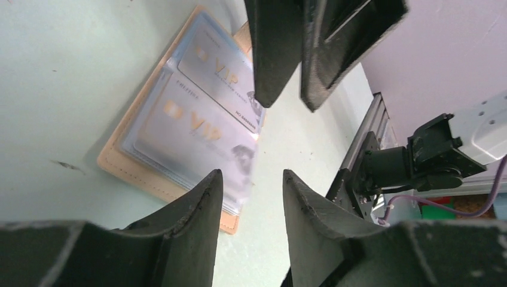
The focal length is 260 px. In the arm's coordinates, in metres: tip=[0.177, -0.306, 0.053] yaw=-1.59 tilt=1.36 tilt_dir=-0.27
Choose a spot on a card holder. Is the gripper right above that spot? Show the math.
Card holder: pixel (116, 162)
Going straight down, the gripper lands at: (200, 186)
Offset right in the image ≈ -0.058 m
Offset up in the image ≈ 0.003 m
Image right, in the arm's axes = (cos(yaw), sin(yaw)) = (cos(-1.59), sin(-1.59)) = (-0.019, -1.000)
Image up, in the arm's axes = (-sin(yaw), cos(yaw)) = (1.000, -0.019)
Move = offset right · image right + offset up · image up = -0.058 · (-0.019, -1.000) + 0.003 · (1.000, -0.019) = (0.004, 0.058) m
Goal = tip + move = (0.177, -0.306) + (0.004, 0.058) = (0.181, -0.248) m
Length of the move = √(0.004² + 0.058²) = 0.058 m
Lined up (within 0.02 m)? 0.058 ≥ 0.02, so no
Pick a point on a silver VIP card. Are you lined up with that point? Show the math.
Silver VIP card: pixel (215, 65)
Going straight down, the gripper lands at: (200, 186)
Offset right in the image ≈ -0.003 m
Offset up in the image ≈ 0.094 m
Image right, in the arm's axes = (cos(yaw), sin(yaw)) = (cos(-1.59), sin(-1.59)) = (-0.019, -1.000)
Image up, in the arm's axes = (-sin(yaw), cos(yaw)) = (1.000, -0.019)
Move = offset right · image right + offset up · image up = -0.003 · (-0.019, -1.000) + 0.094 · (1.000, -0.019) = (0.094, 0.001) m
Goal = tip + move = (0.177, -0.306) + (0.094, 0.001) = (0.271, -0.305) m
Length of the move = √(0.094² + 0.001²) = 0.094 m
Lined up (within 0.02 m)? 0.094 ≥ 0.02, so no
